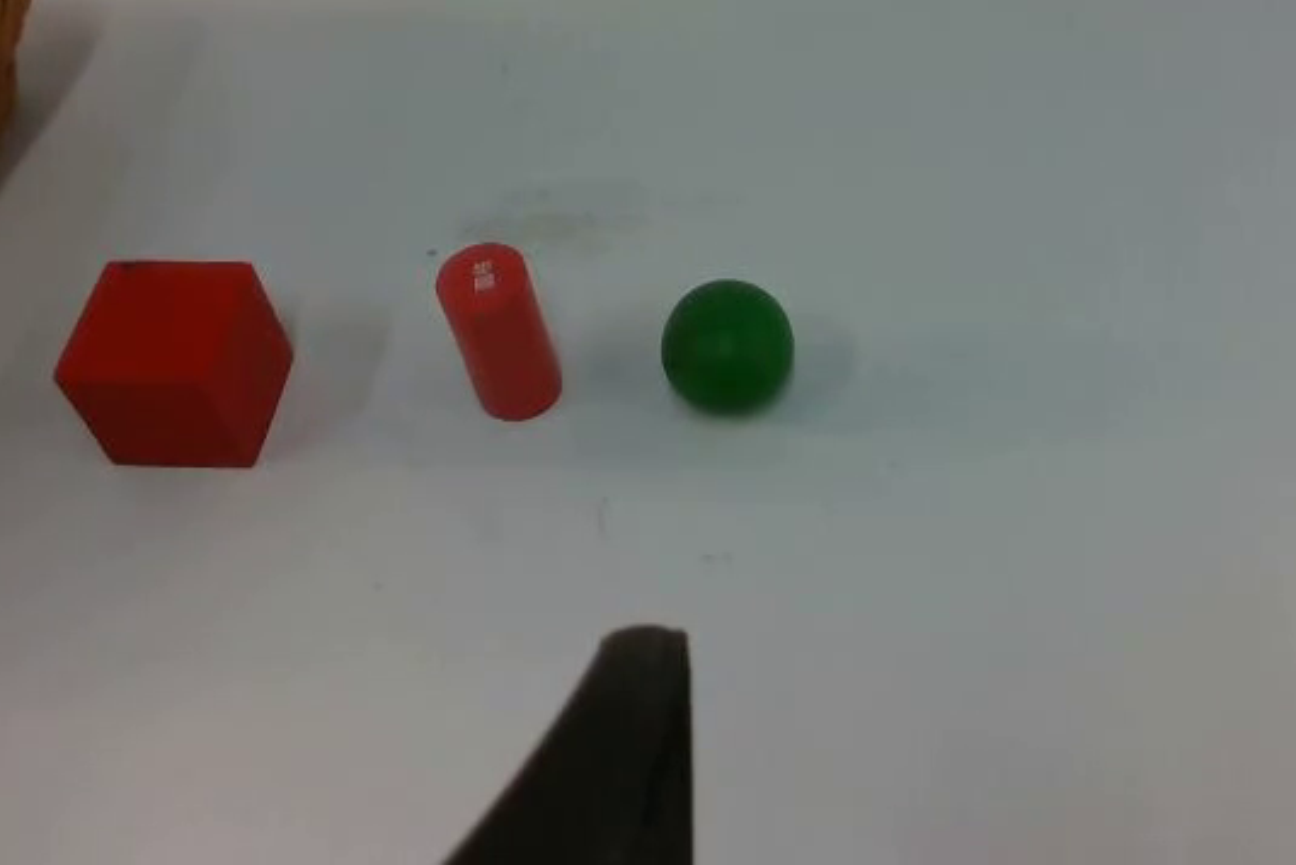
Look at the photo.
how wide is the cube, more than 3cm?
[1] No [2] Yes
[2] Yes
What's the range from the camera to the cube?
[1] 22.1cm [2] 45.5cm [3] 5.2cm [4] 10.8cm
[2] 45.5cm
